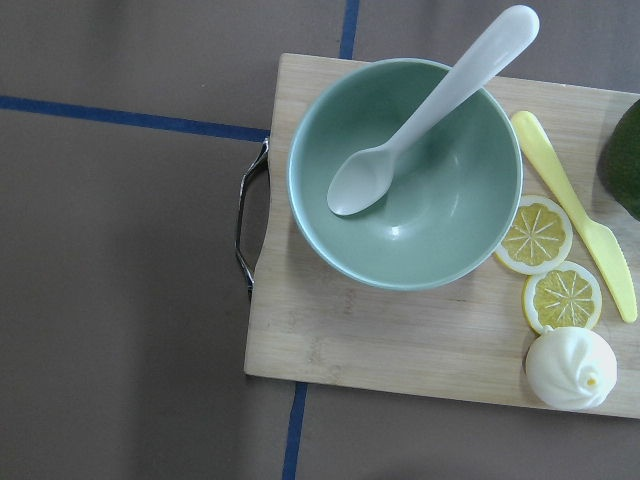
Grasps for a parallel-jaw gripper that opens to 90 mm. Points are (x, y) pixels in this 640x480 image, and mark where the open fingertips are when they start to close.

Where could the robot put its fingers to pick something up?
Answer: [[538, 415], [589, 314]]

